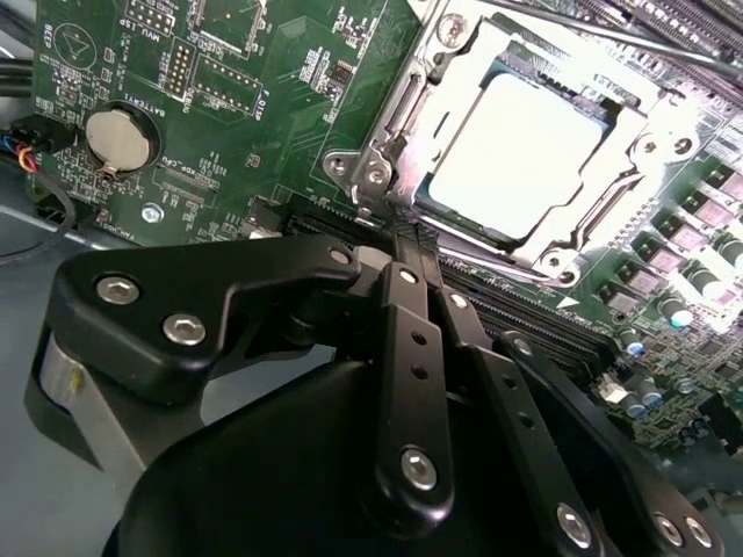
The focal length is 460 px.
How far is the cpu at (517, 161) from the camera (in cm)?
13.7
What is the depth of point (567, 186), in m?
0.146
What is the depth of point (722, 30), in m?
0.124
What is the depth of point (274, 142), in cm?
14.9
